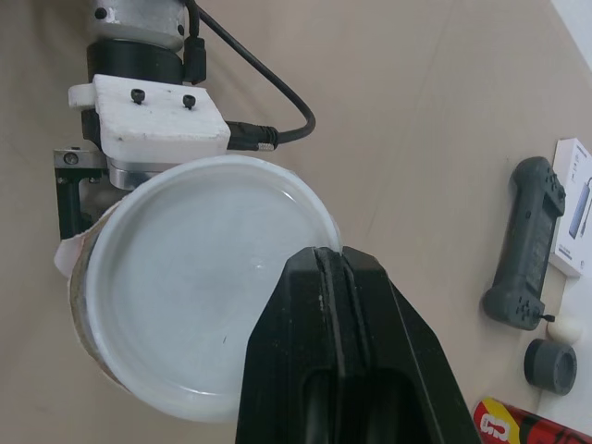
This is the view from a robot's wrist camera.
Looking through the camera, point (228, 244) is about 10.3 cm away.
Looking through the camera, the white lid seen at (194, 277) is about 10.1 cm away.
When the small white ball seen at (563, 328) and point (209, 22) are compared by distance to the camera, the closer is point (209, 22).
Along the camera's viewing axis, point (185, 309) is 10.0 cm out.
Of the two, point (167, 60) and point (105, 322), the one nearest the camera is point (105, 322).
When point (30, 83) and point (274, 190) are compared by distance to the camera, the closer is point (274, 190).
